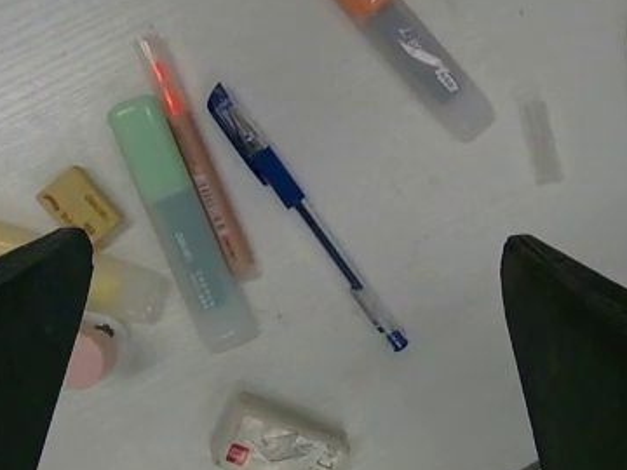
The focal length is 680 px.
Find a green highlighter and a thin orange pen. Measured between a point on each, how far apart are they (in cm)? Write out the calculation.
Green highlighter: at (175, 218), depth ≈ 29.7 cm
Thin orange pen: at (194, 147), depth ≈ 30.5 cm
Difference in the image plane ≈ 3.2 cm
Depth difference = 30.5 - 29.7 = 0.8 cm
Total distance = √(difference in the image plane² + depth difference²) = √(3.2² + 0.8²) = 3.3 cm
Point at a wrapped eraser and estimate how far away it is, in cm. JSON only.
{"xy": [277, 448], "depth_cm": 29.7}
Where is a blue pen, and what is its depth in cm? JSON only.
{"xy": [303, 213], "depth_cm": 31.4}
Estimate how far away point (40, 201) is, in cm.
29.4
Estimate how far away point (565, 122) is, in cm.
33.5
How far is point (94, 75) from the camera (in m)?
0.309
